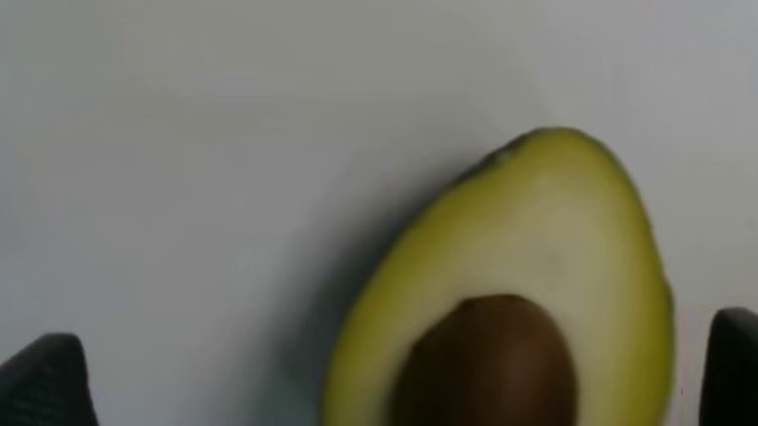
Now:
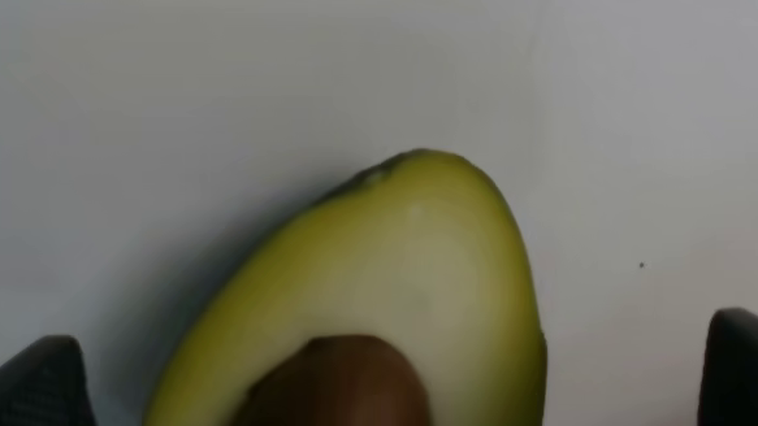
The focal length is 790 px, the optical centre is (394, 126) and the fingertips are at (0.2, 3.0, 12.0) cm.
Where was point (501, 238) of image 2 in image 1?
[622, 201]
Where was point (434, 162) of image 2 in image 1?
[555, 139]
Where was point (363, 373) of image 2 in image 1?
[510, 325]
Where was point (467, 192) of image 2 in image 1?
[588, 162]
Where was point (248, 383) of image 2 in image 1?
[411, 341]
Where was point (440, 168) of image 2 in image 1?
[561, 143]
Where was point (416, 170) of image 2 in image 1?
[540, 147]
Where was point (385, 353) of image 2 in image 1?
[528, 308]
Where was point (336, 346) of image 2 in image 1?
[484, 304]
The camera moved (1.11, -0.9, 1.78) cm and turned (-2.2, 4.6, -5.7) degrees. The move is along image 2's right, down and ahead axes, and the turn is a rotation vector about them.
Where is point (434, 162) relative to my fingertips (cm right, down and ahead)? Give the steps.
Match in image 1: (555, 139)
Lens distortion: small
Corrected for the turn = (555, 139) rotated by (2.2, -4.6, 5.7) degrees = (489, 121)
Parallax in x = 489 − 434 = 55 px
Pixels from centre = 489 − 394 = 95 px
Depth = (focal length × move right − pixels from centre × move ahead) ÷ parallax = (790 × 1.11 − 95 × 1.78) ÷ 55 = (876.9 − 169.1) ÷ 55 = 707.8 ÷ 55 = 12.9 cm
Right of the camera = (x − centre x) × depth ÷ focal length = (434 − 394) × 12.9 ÷ 790 = 0.7 cm
Down from the camera = (y − centre y) × depth ÷ focal length = (162 − 126) × 12.9 ÷ 790 = 0.6 cm
Offset = (right, down, depth) − fingertips = (0.7, 0.6, 12.9) − (0.2, 3.0, 12.0) = (0.5, -2.4, 0.9) cm
Is that point where the fingertips would close? no
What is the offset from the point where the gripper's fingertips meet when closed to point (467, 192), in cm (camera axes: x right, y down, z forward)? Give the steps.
Match in image 1: (588, 162)
Lens distortion: small
Corrected for the turn = (588, 162) rotated by (2.2, -4.6, 5.7) degrees = (519, 147)
Parallax in x = 519 − 467 = 52 px
Pixels from centre = 519 − 394 = 125 px
Depth = (focal length × move right − pixels from centre × move ahead) ÷ parallax = (790 × 1.11 − 125 × 1.78) ÷ 52 = (876.9 − 222.5) ÷ 52 = 654.4 ÷ 52 = 12.6 cm
Right of the camera = (x − centre x) × depth ÷ focal length = (467 − 394) × 12.6 ÷ 790 = 1.2 cm
Down from the camera = (y − centre y) × depth ÷ focal length = (192 − 126) × 12.6 ÷ 790 = 1.1 cm
Offset = (right, down, depth) − fingertips = (1.2, 1.1, 12.6) − (0.2, 3.0, 12.0) = (1.0, -1.9, 0.6) cm
Is that point where the fingertips would close? maybe
